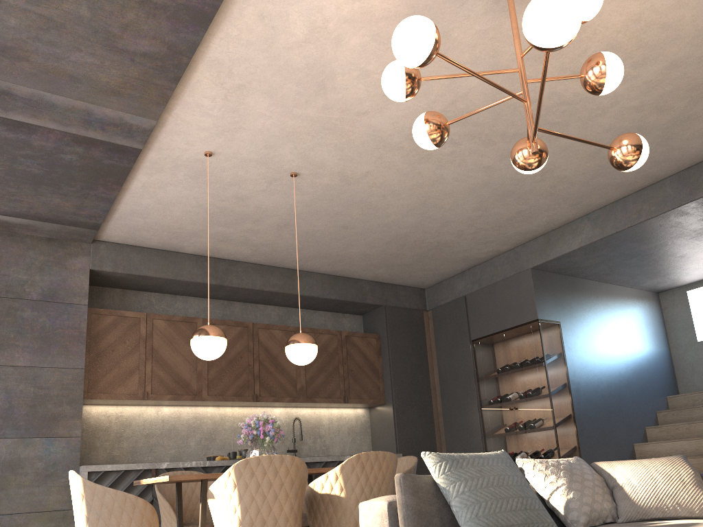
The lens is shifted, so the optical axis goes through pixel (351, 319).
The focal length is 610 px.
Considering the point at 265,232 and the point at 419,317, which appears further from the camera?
the point at 419,317

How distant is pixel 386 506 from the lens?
270 centimetres

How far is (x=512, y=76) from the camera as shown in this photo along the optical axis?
380 centimetres

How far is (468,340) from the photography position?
7.14 m

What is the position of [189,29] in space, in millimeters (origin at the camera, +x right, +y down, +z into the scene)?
(-847, -1515, 3175)

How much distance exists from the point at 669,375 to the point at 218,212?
5701mm

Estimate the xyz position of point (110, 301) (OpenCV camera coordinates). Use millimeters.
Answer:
(-2458, -178, 6174)

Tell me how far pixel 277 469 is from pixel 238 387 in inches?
128

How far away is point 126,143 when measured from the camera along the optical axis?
4149mm

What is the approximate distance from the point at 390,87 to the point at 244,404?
439 cm

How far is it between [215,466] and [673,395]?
533 centimetres

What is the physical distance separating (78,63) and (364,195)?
2.51 meters

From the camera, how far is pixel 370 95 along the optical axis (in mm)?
3894

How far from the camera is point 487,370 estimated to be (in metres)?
6.90

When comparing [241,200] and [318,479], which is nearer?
[318,479]

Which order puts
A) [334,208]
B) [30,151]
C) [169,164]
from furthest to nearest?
[334,208] > [169,164] > [30,151]

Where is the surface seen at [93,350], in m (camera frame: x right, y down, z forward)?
(-2.40, 0.29, 5.64)

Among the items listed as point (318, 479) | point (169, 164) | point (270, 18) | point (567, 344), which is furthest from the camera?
point (567, 344)

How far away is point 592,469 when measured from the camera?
335 cm

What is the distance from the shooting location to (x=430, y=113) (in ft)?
9.97

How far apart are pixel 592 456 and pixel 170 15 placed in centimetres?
550

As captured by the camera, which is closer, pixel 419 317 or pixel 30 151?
pixel 30 151

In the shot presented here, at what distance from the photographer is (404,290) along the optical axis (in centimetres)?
773
